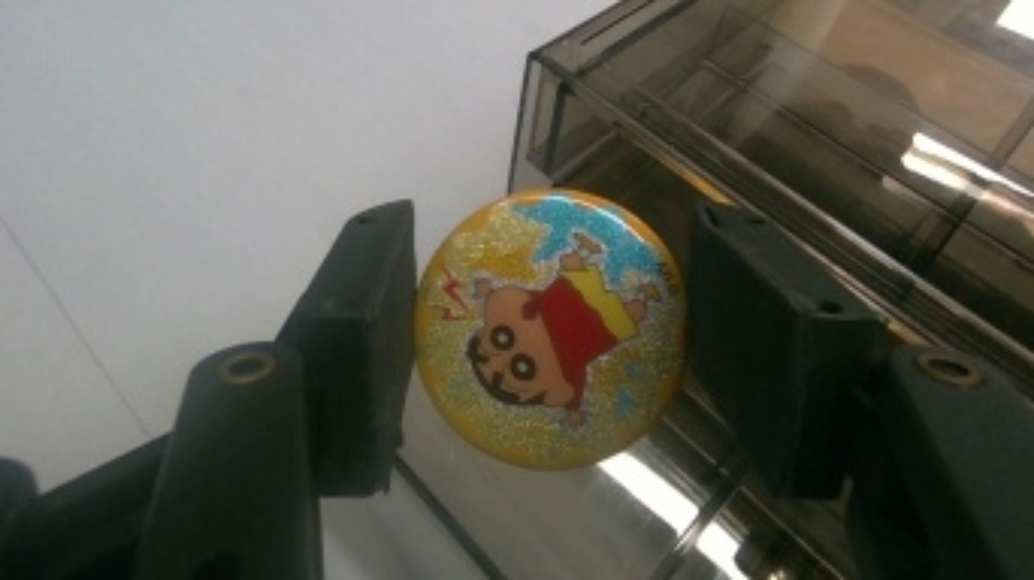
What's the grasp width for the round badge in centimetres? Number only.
3.5
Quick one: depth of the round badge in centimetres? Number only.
8.5
